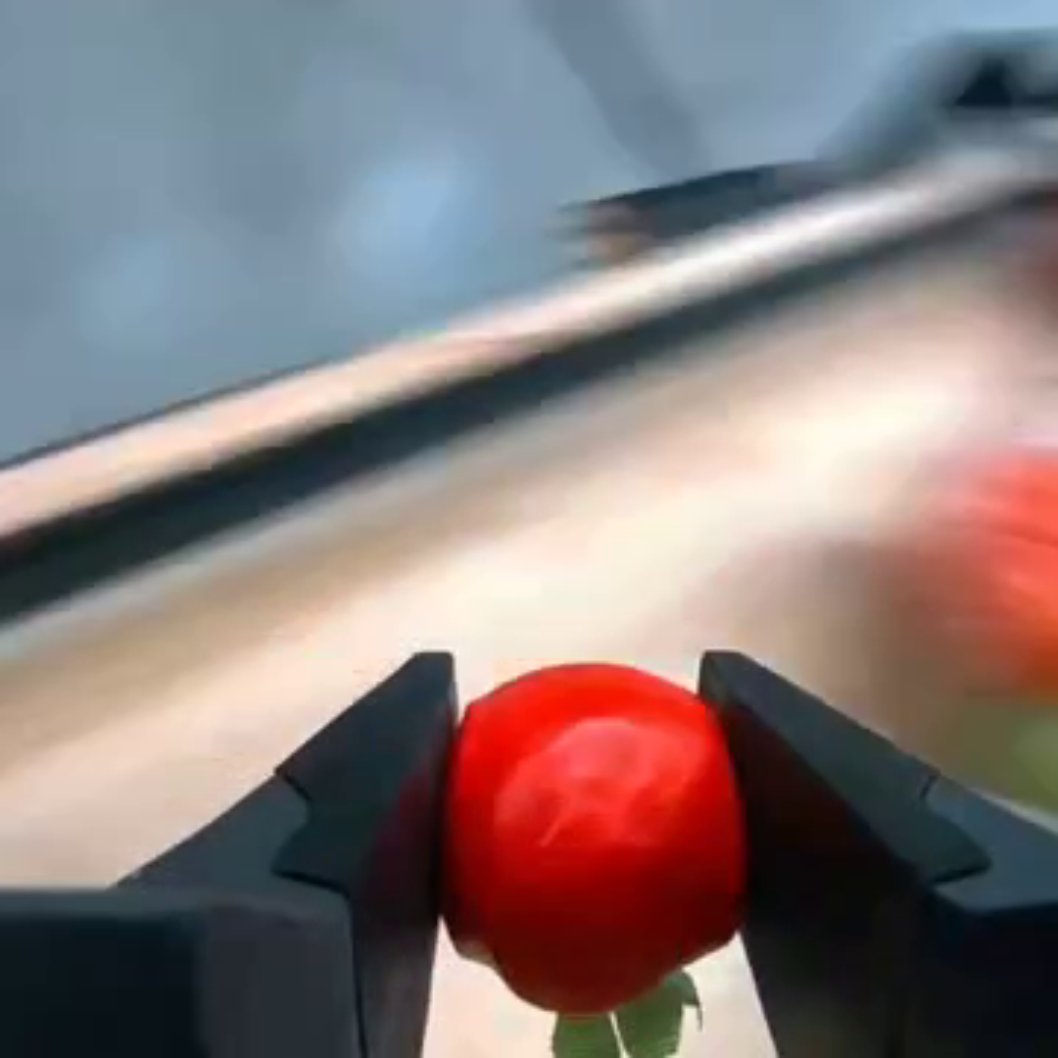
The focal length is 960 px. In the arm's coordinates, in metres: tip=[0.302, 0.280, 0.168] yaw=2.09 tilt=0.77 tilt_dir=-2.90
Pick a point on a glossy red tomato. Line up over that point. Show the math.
Glossy red tomato: pixel (589, 839)
Where the gripper would land: (587, 703)
Error right in the image ≈ -0.009 m
Error up in the image ≈ -0.017 m
Image right, in the arm's axes = (cos(yaw), sin(yaw)) = (cos(2.09), sin(2.09)) = (-0.496, 0.868)
Image up, in the arm's axes = (-sin(yaw), cos(yaw)) = (-0.868, -0.496)
Move = error right × image right + error up × image up = -0.009 × (-0.496, 0.868) + (-0.017) × (-0.868, -0.496) = (0.019, 0.001) m
Goal = tip + move = (0.302, 0.280) + (0.019, 0.001) = (0.321, 0.281) m
Distance to move = √(0.019² + 0.001²) = 0.019 m
Lined up already (within 0.02 m)? 0.019 < 0.02, so yes
